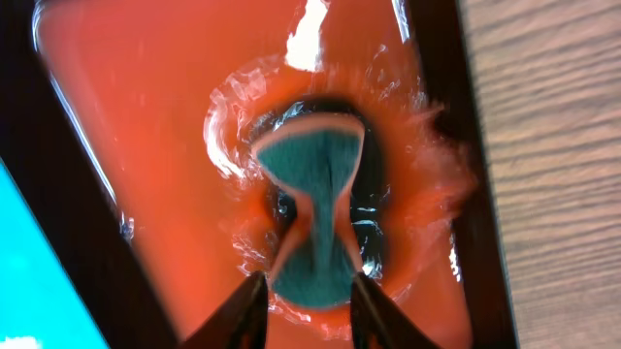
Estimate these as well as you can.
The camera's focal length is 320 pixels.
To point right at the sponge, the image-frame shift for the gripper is up.
